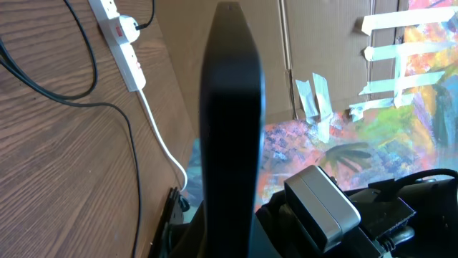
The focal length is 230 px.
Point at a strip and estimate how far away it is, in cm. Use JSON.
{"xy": [426, 79], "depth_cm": 92.5}
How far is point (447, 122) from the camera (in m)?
1.016
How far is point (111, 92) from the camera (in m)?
0.454
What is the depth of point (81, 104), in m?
0.360
